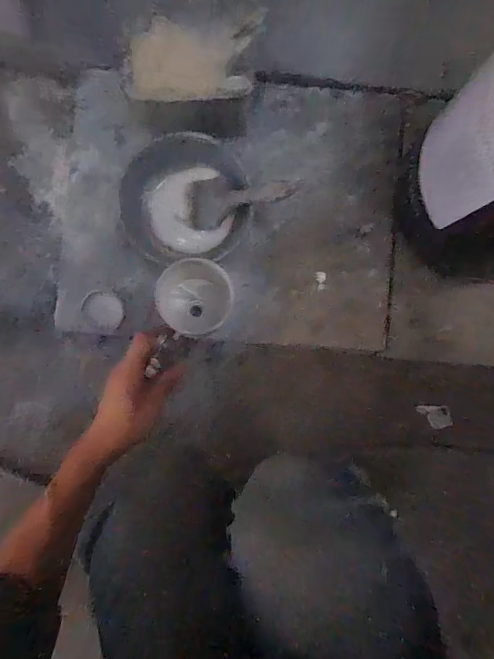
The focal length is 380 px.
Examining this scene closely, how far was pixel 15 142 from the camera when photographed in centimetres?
59.7

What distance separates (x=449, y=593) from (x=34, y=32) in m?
0.94

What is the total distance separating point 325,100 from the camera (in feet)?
1.90

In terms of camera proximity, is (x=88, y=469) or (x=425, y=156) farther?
(x=425, y=156)

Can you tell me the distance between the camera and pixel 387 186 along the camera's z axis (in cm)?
58.0

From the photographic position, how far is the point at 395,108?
58.1cm

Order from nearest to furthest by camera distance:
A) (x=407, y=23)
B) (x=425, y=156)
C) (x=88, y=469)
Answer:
(x=88, y=469) < (x=425, y=156) < (x=407, y=23)

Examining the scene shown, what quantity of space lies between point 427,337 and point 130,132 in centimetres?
54.6

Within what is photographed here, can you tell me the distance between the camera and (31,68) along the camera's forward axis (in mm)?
560

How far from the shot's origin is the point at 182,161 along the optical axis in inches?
20.83

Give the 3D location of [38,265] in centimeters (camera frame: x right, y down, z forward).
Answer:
(-36.0, -11.1, 66.2)

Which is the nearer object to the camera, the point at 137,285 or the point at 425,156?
the point at 425,156

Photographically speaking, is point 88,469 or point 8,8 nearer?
point 88,469

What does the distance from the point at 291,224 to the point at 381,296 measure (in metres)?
0.17

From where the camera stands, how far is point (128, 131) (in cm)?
55.5

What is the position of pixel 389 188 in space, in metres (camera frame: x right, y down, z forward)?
(0.216, -0.213, 0.580)

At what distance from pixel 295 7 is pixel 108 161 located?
1.210 ft

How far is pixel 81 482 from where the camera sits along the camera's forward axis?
1.249 feet

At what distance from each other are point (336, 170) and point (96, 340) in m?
0.44

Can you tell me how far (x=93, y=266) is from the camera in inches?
22.20

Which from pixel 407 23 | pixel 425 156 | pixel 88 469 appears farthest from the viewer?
pixel 407 23

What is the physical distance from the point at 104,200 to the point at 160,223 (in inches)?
3.98

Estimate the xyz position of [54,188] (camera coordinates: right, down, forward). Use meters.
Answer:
(-0.326, -0.238, 0.648)
